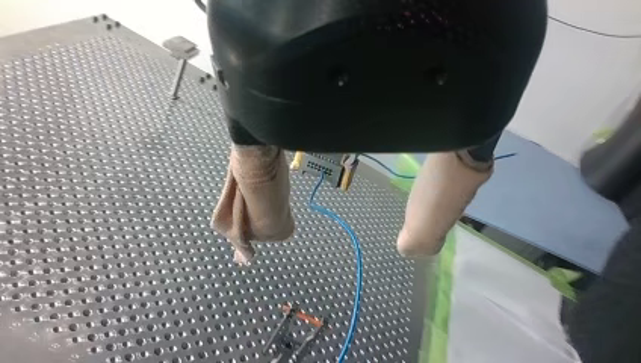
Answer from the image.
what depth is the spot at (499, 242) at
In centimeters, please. 100.9 centimeters.
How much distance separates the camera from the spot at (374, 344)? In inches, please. 23.7 inches.
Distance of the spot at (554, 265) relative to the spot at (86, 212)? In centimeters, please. 92.8 centimeters.
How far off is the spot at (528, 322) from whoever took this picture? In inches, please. 32.9 inches.
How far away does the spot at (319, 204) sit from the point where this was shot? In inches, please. 31.3 inches.
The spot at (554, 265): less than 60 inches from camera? Yes.
